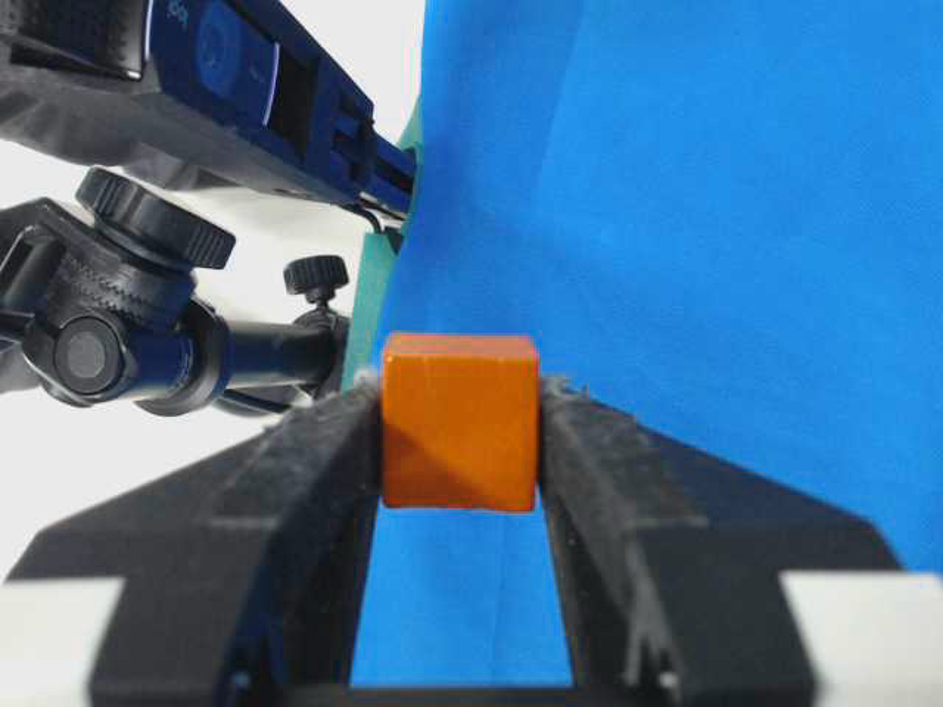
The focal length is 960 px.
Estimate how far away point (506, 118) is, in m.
0.374
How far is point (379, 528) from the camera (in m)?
0.387
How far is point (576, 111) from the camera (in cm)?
37.3
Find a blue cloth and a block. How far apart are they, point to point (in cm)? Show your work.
Blue cloth: at (707, 223), depth ≈ 36.3 cm
Block: at (458, 419), depth ≈ 14.2 cm
Gap across the image ≈ 11.2 cm
Depth gap = 36.3 - 14.2 = 22.1 cm
Straight-line distance = sqrt(gap across the image^2 + depth gap^2) = sqrt(11.2^2 + 22.1^2) = 24.8 cm
